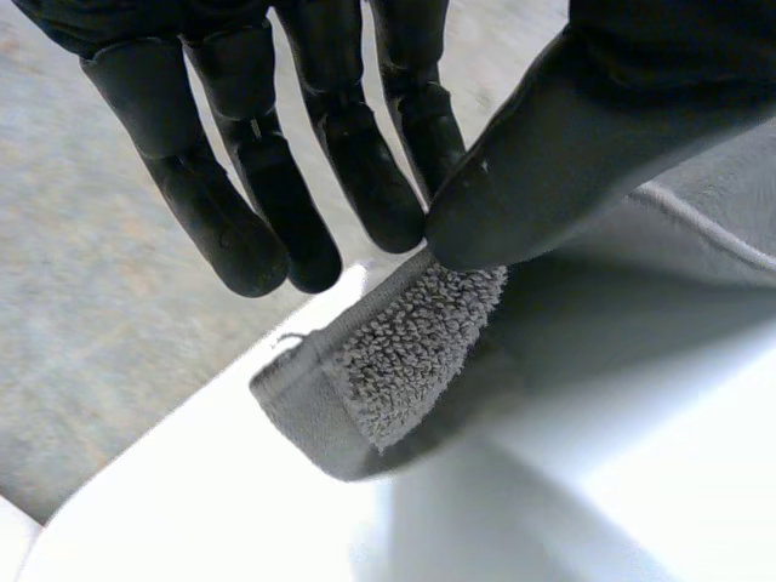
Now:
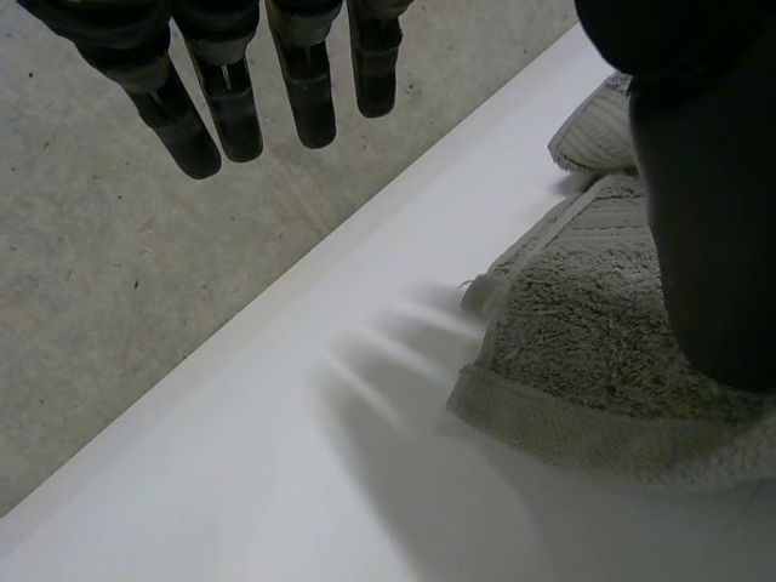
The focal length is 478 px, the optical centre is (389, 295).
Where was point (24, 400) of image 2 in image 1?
[140, 361]
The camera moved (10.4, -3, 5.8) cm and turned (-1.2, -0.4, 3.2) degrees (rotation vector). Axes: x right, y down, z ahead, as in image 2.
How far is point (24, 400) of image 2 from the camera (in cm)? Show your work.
Same point in image 1: (140, 361)
Lens distortion: small
With the camera's turn undone = (140, 361) rotated by (1.2, 0.4, -3.2) degrees = (149, 364)
Shift in x = 149 - 24 = 125 px
Pixels from centre = 149 - 389 = -240 px
Depth = (focal length * move right - pixels from centre * move ahead) / shift = (478 * 10.4 - (-240) * 5.8) / 125 = (4971.2 - (-1392)) / 125 = 6363.2 / 125 = 50.9 cm
